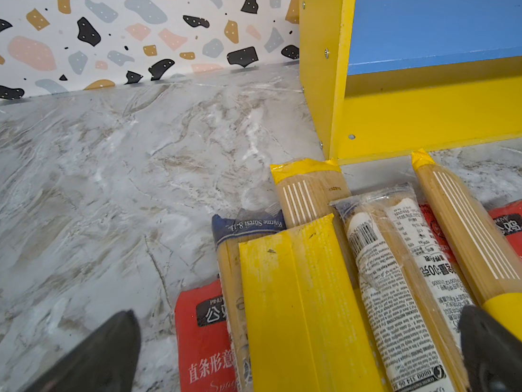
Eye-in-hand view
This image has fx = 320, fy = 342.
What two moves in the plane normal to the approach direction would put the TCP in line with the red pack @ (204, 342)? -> left: 0.077 meters, then down: 0.159 meters
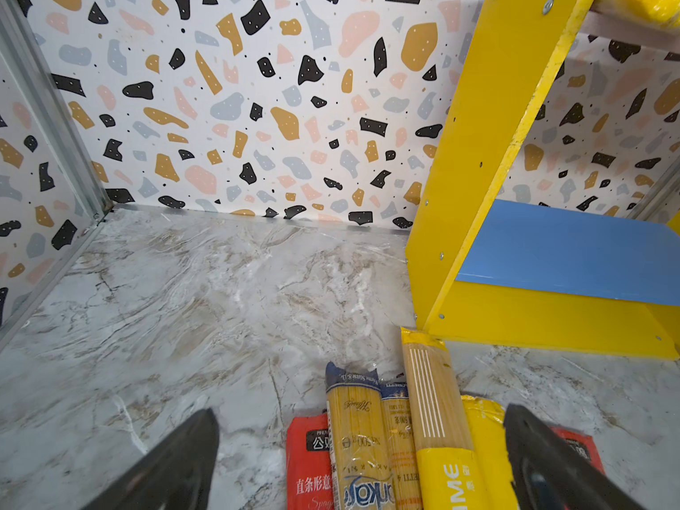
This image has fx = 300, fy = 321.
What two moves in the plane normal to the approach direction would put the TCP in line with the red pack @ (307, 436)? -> left: 0.059 meters, then down: 0.230 meters
